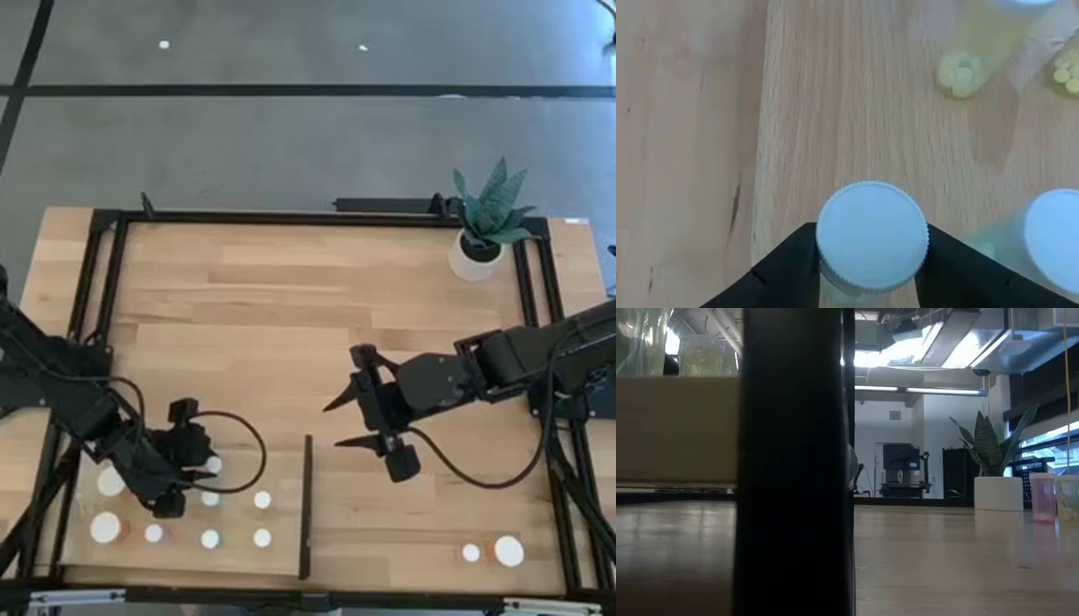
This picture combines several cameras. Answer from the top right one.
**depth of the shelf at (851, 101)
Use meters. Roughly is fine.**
Around 0.17 m.

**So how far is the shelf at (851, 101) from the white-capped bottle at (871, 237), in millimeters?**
About 94 mm apart.

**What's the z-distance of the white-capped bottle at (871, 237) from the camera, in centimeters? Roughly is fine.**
About 9 cm from the camera.

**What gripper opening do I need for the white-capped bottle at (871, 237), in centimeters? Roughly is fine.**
3 cm or so.

